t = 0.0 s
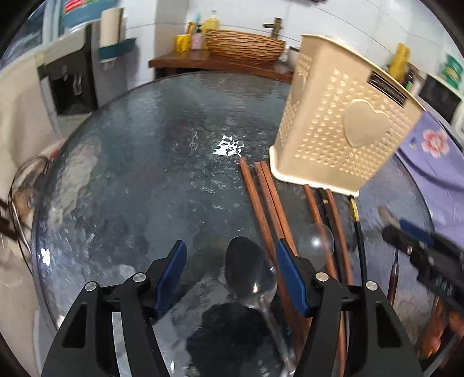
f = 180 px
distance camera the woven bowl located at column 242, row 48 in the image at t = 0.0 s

0.565 m

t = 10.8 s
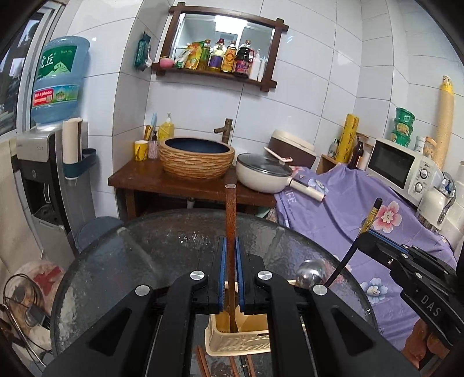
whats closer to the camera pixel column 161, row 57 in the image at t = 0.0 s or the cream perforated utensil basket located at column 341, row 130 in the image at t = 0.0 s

the cream perforated utensil basket located at column 341, row 130 in the image at t = 0.0 s

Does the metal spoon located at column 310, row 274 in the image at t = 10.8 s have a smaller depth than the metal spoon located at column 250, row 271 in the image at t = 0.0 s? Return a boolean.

false

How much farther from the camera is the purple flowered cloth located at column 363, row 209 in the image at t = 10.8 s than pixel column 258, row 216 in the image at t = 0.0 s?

0.577 m

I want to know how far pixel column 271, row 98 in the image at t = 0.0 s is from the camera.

0.374 m

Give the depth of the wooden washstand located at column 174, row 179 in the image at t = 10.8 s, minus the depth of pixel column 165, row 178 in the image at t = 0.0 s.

0.606 m

